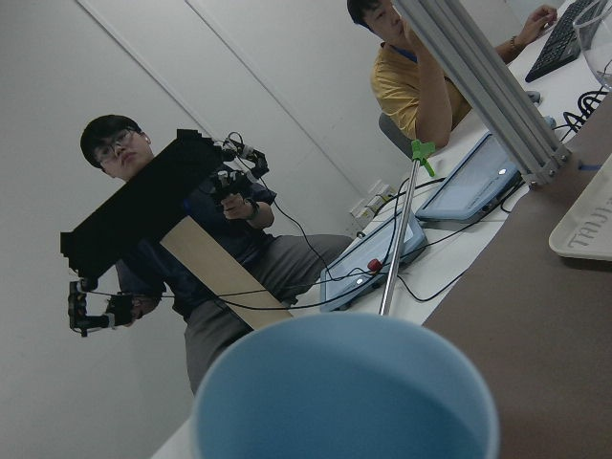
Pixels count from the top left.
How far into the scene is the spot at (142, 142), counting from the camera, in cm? 151 cm
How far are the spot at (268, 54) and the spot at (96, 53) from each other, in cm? 87 cm
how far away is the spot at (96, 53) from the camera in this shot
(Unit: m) 2.16 m
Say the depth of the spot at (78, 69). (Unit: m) 2.13 m
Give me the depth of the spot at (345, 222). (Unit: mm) 2635 mm
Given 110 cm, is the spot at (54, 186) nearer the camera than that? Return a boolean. false
